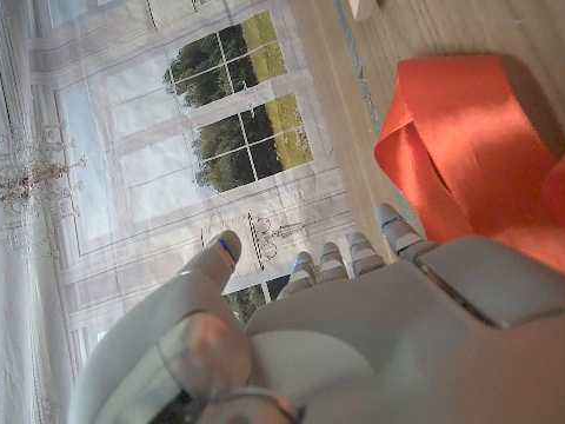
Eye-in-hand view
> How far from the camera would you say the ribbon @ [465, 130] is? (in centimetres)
~12.6 centimetres
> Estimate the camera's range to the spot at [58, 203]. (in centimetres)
~58.9 centimetres
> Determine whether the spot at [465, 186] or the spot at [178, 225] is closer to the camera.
The spot at [465, 186]
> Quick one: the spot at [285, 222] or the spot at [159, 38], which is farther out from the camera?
The spot at [159, 38]
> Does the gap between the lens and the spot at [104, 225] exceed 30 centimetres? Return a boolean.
True
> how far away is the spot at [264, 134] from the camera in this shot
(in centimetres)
~56.6 centimetres
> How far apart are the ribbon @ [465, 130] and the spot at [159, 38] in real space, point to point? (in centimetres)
~71.4 centimetres
